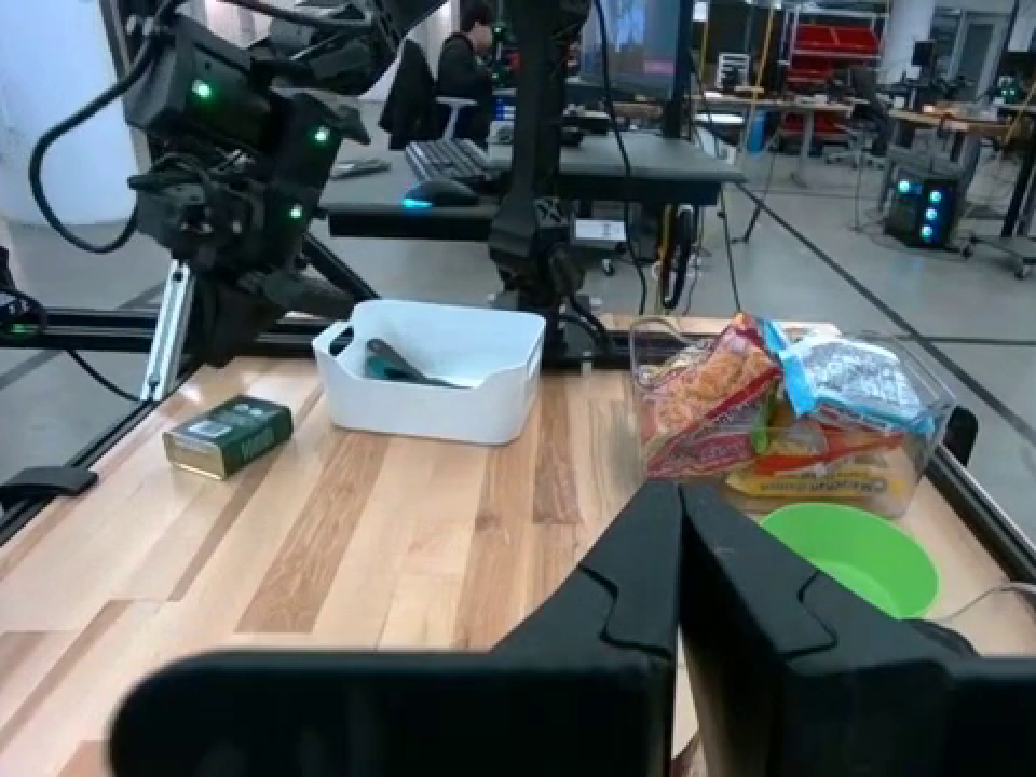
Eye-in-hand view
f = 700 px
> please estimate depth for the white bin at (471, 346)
around 28.5in
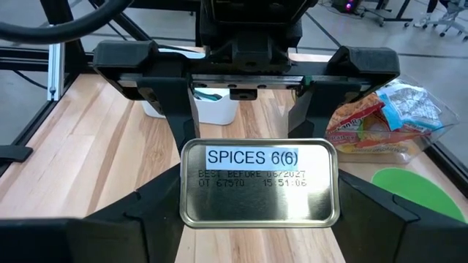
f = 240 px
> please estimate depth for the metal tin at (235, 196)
around 3.4in
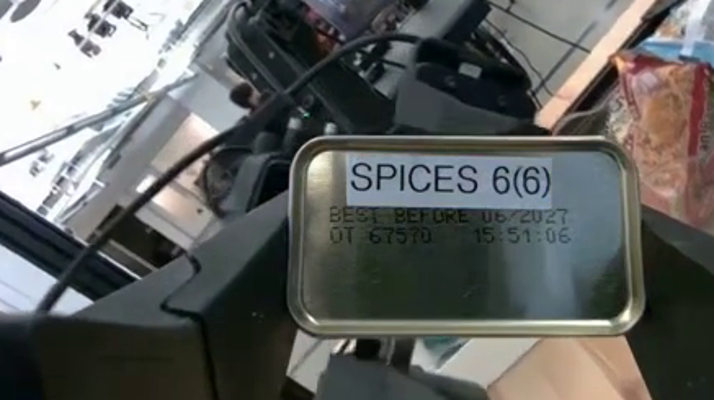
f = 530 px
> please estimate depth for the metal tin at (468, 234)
around 3.5in
